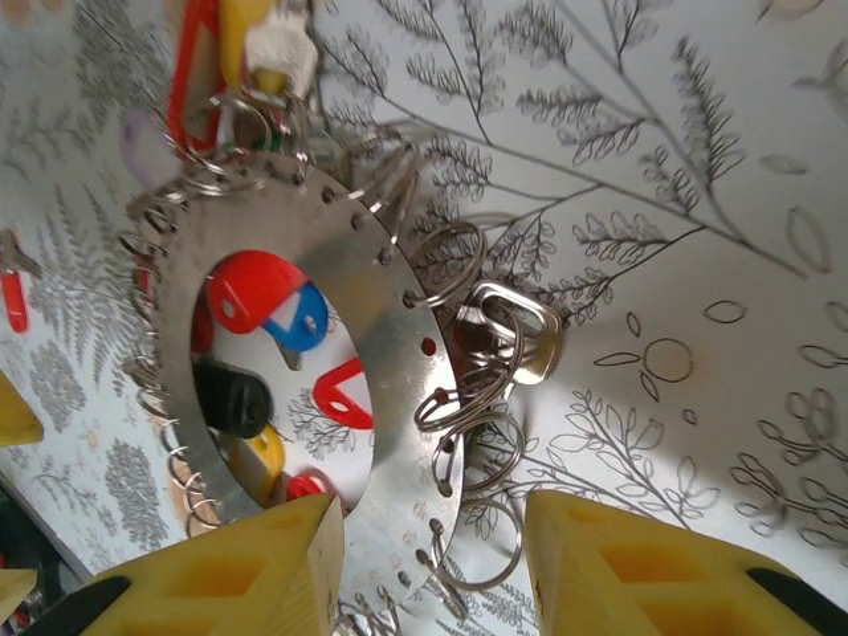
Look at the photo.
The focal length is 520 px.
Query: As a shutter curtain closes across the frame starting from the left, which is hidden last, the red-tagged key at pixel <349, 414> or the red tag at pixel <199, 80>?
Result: the red-tagged key
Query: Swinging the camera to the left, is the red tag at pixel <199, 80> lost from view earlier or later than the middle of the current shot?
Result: later
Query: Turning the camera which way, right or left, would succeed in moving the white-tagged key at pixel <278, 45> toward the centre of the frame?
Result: left
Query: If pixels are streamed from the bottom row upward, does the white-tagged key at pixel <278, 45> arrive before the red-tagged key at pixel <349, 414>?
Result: no
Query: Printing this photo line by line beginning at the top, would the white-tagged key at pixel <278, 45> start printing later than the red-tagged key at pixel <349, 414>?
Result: no
